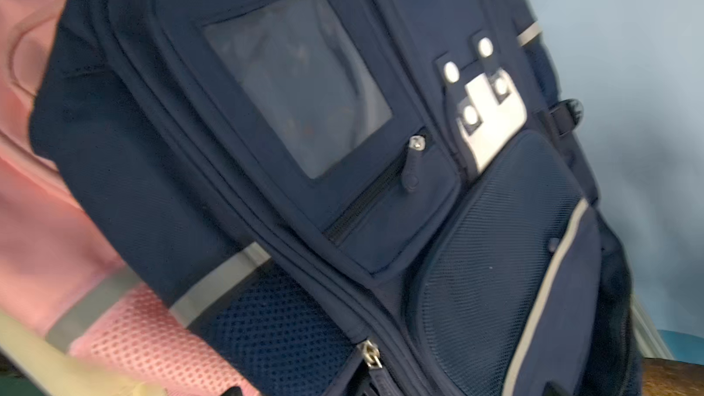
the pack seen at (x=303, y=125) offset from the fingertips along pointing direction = 0.095 m
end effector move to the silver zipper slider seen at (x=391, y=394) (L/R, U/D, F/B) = Left: 0.002 m, down: 0.060 m and forward: 0.033 m
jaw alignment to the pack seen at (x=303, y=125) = Left: 0.048 m and up: 0.055 m
